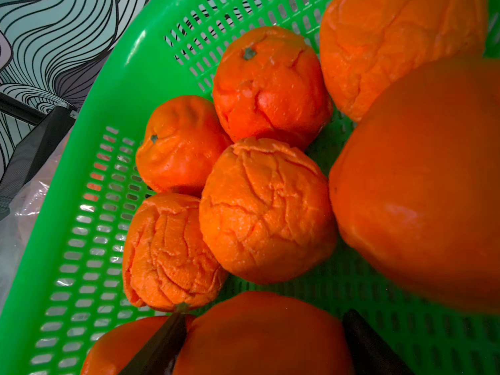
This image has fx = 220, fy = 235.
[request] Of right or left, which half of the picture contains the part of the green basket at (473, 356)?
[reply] right
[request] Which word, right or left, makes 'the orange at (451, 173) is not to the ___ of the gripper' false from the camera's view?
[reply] right
